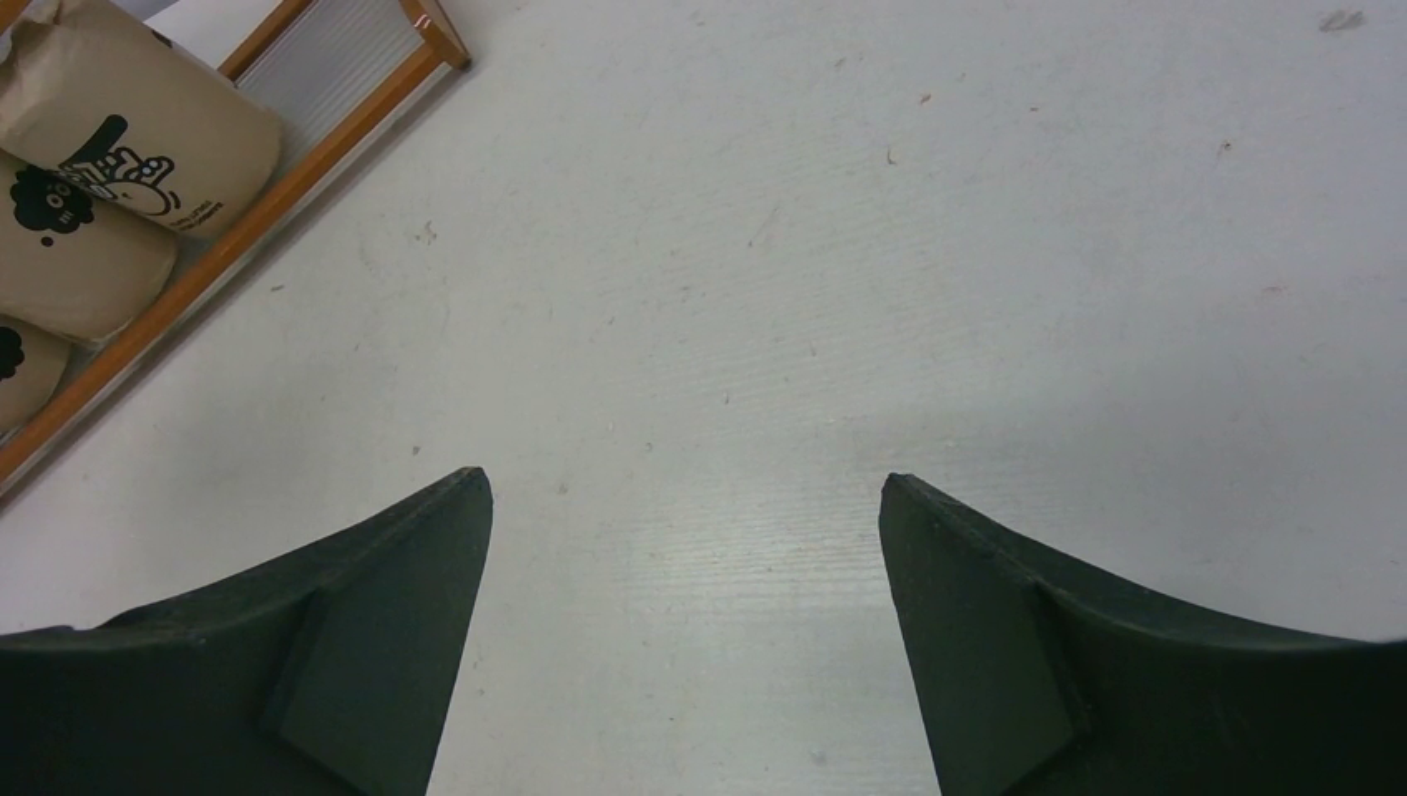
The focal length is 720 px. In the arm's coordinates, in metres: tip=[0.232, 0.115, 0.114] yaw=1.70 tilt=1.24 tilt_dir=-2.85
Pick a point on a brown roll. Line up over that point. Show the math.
Brown roll: at (125, 116)
Where the gripper would land: (836, 548)
Error right in the picture ≈ -0.351 m
Error up in the picture ≈ 0.239 m
Picture right, in the arm's axes = (cos(yaw), sin(yaw)) = (cos(1.70), sin(1.70)) = (-0.129, 0.992)
Picture up, in the arm's axes = (-sin(yaw), cos(yaw)) = (-0.992, -0.129)
Move = error right × picture right + error up × picture up = -0.351 × (-0.129, 0.992) + 0.239 × (-0.992, -0.129) = (-0.192, -0.379) m
New position = tip + move = (0.232, 0.115) + (-0.192, -0.379) = (0.040, -0.264) m
Distance to move = √((-0.192)² + (-0.379)²) = 0.425 m
Lined up already (within 0.02 m)? 0.425 ≥ 0.02, so no
